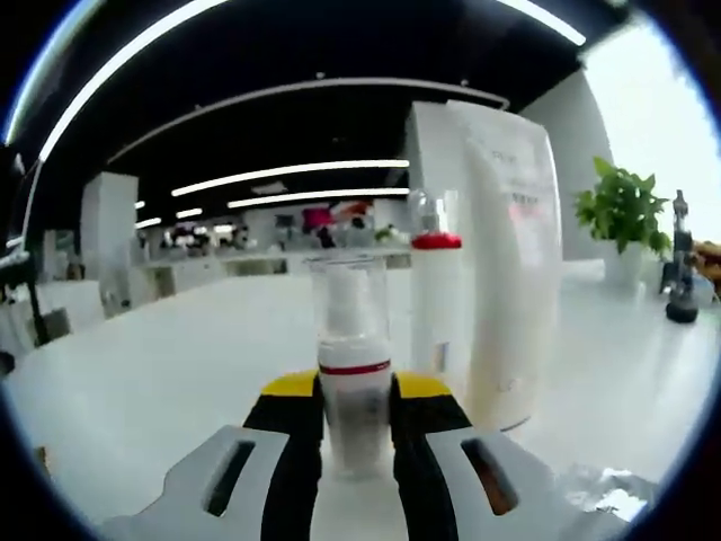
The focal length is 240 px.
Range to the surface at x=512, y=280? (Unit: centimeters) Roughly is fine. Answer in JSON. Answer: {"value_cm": 8}
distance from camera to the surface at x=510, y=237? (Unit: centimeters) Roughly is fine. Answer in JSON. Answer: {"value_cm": 8}
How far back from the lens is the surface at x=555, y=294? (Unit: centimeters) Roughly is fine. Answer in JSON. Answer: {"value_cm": 8}
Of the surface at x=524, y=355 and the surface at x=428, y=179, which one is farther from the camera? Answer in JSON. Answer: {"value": "surface at x=428, y=179"}
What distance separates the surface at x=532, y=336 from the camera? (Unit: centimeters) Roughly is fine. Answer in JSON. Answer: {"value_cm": 8}
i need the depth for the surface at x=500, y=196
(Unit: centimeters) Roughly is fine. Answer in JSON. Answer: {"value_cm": 8}
